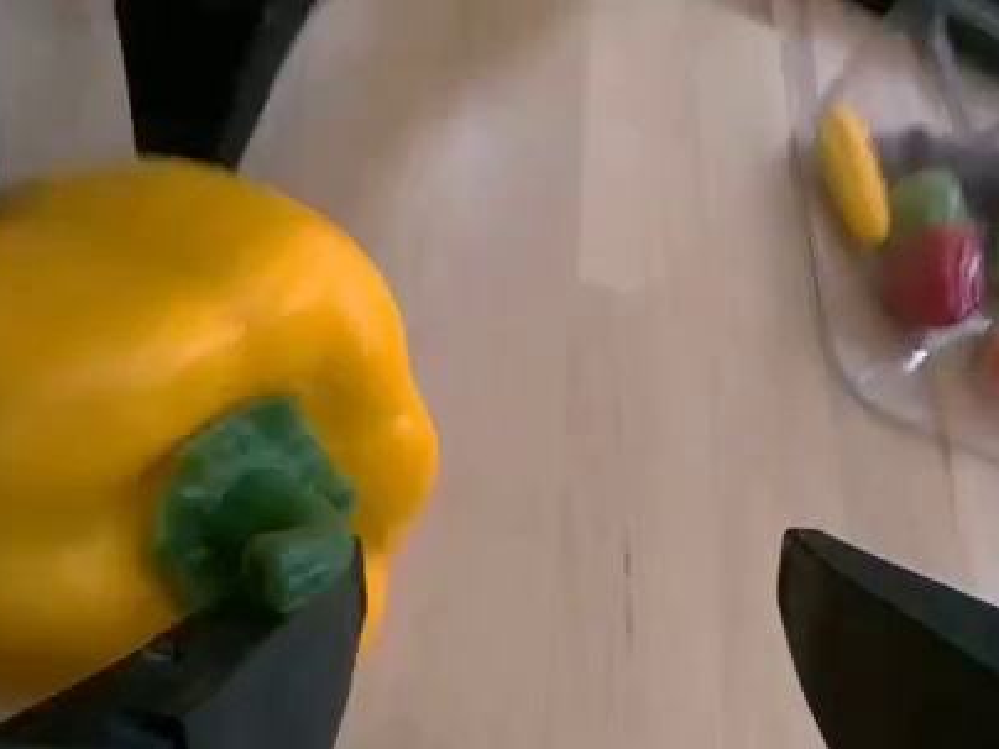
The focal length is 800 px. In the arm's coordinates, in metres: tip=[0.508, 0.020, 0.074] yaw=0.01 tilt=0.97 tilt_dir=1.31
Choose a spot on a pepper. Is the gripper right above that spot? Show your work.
Pepper: at (11, 381)
Where the gripper would land: (409, 706)
Error right in the image ≈ -0.070 m
Error up in the image ≈ 0.009 m
Image right, in the arm's axes = (cos(yaw), sin(yaw)) = (cos(0.01), sin(0.01)) = (1.000, 0.010)
Image up, in the arm's axes = (-sin(yaw), cos(yaw)) = (-0.010, 1.000)
Move = error right * image right + error up * image up = -0.070 * (1.000, 0.010) + 0.009 * (-0.010, 1.000) = (-0.070, 0.008) m
New position = tip + move = (0.508, 0.020) + (-0.070, 0.008) = (0.438, 0.028) m
Distance to move = sqrt((-0.070)^2 + 0.008^2) = 0.070 m
Lined up (within 0.02 m)? 0.070 >= 0.02, so no
